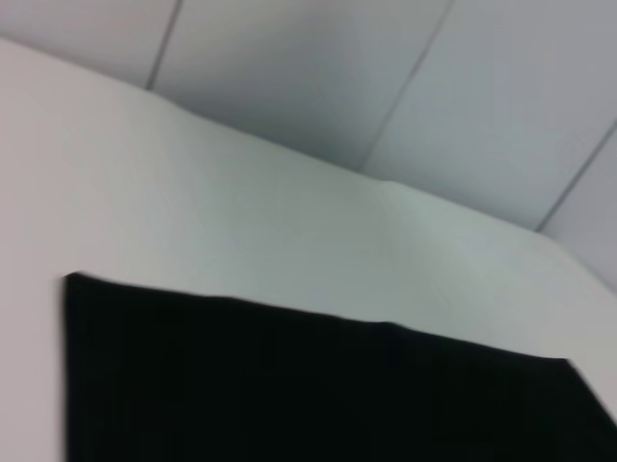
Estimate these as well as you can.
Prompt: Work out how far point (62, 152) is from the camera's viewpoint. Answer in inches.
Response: Around 20.9 in

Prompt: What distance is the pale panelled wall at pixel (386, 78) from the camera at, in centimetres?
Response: Around 81.6 cm

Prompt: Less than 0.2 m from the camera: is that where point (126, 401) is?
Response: Nope

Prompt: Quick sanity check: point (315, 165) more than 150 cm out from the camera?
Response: Nope

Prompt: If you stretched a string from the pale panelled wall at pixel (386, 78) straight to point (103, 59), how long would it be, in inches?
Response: Around 14.5 in

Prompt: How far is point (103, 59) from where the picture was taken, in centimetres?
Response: Around 70.5 cm

